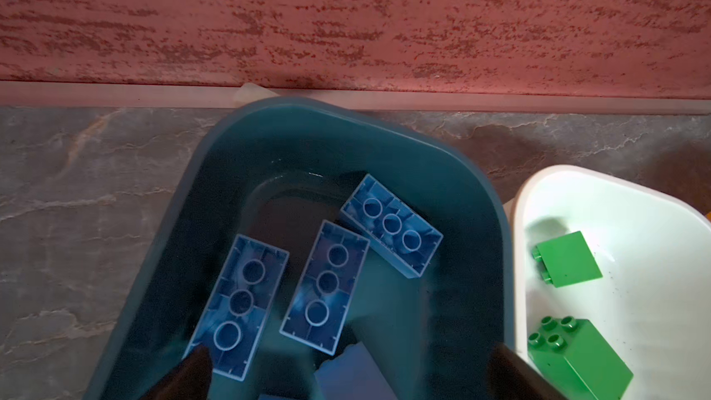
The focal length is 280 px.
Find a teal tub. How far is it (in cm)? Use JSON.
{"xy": [284, 158], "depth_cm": 18.4}
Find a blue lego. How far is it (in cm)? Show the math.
Location: (234, 316)
Opposite edges: (210, 295), (266, 318)
Size in the image = sqrt((266 - 210)^2 + (318 - 295)^2) = 61 px
Actual size ≈ 3.2 cm
Depth = focal length * actual size / size in the image = 280 * 3.2 / 61 = 14.7 cm
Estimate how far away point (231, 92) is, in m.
0.236
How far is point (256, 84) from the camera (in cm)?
24.0
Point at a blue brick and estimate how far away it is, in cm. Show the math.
Location: (376, 214)
Opposite edges: (351, 195), (430, 260)
Size in the image = sqrt((430 - 351)^2 + (260 - 195)^2) = 102 px
Actual size ≈ 6.4 cm
Depth = focal length * actual size / size in the image = 280 * 6.4 / 102 = 17.6 cm
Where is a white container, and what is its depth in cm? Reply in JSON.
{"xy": [668, 304], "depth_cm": 20.1}
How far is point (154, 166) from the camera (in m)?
0.190
